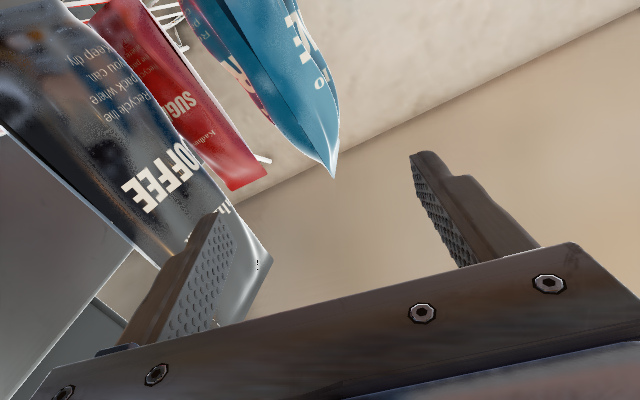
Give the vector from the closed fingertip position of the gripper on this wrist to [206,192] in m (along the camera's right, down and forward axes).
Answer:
(-0.080, -0.006, 0.090)

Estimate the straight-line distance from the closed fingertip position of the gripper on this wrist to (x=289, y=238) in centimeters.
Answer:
43.1

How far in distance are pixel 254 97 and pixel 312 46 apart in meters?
0.063

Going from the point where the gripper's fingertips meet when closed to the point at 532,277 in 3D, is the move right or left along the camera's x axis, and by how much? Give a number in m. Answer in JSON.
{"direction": "right", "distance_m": 0.037}

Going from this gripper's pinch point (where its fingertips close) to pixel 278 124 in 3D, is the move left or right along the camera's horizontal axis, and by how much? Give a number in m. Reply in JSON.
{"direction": "left", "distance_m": 0.033}

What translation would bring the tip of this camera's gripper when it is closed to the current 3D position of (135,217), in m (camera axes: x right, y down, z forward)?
(-0.115, 0.010, 0.063)

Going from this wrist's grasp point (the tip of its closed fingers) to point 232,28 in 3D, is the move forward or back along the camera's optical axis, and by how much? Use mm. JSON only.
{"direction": "forward", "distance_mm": 84}

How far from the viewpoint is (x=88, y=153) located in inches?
7.79

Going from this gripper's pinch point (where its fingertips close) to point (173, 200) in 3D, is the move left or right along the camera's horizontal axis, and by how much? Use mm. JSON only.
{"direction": "left", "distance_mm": 98}

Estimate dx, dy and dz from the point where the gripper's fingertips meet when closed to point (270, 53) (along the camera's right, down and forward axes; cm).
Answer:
(-3.4, -10.6, 9.2)

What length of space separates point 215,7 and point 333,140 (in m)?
0.129

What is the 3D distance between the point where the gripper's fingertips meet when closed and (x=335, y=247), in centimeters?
37.8

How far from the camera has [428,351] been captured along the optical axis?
0.173ft

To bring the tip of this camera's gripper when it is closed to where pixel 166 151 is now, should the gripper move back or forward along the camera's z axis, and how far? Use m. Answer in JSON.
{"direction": "forward", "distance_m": 0.073}

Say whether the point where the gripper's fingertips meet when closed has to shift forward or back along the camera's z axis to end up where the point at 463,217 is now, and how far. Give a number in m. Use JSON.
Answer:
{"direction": "back", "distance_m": 0.057}

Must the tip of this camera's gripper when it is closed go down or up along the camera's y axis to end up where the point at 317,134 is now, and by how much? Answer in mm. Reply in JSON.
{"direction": "up", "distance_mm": 54}

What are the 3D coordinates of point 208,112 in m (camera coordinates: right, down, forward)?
(-0.099, -0.078, 0.310)

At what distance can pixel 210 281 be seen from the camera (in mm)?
131

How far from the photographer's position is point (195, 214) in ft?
0.802

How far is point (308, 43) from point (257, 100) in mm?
62
